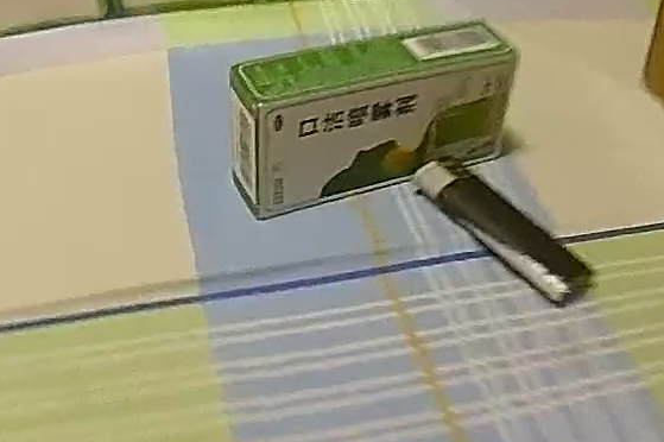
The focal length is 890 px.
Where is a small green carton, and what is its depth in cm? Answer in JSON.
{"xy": [336, 119], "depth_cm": 33.2}
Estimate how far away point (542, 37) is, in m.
0.468
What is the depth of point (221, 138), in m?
0.390
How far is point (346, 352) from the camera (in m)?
0.312
